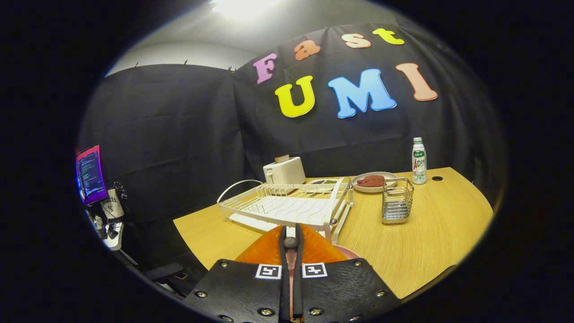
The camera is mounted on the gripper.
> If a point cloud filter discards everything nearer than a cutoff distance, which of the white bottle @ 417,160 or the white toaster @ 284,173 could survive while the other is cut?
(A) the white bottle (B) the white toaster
(B) the white toaster
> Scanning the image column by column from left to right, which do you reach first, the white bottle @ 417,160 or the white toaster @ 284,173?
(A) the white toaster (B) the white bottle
(A) the white toaster
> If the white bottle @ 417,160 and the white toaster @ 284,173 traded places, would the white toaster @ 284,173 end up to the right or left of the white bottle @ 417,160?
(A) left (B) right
(B) right
